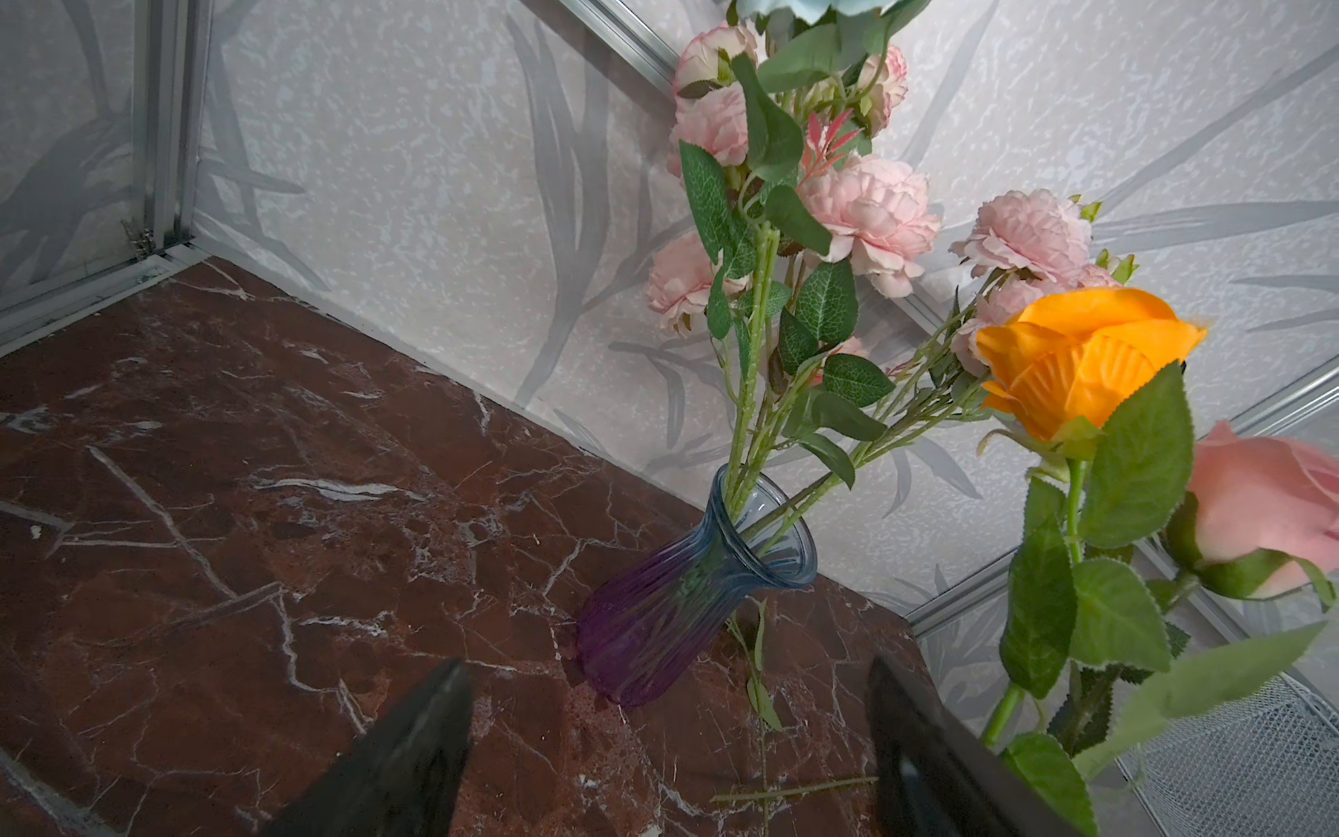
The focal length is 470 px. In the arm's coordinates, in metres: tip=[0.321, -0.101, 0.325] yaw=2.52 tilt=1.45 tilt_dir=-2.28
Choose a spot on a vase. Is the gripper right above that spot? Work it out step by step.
Vase: at (657, 612)
Going straight down, the gripper lands: below the image
Gap right in the image ≈ 0.140 m
Gap up in the image ≈ 0.175 m
Image right, in the arm's axes = (cos(yaw), sin(yaw)) = (cos(2.52), sin(2.52)) = (-0.813, 0.582)
Image up, in the arm's axes = (-sin(yaw), cos(yaw)) = (-0.582, -0.813)
Move = gap right × image right + gap up × image up = 0.140 × (-0.813, 0.582) + 0.175 × (-0.582, -0.813) = (-0.216, -0.061) m
Target = tip + move = (0.321, -0.101) + (-0.216, -0.061) = (0.105, -0.162) m
Distance to move = √((-0.216)² + (-0.061)²) = 0.224 m
Lined up (within 0.02 m)? 0.224 ≥ 0.02, so no
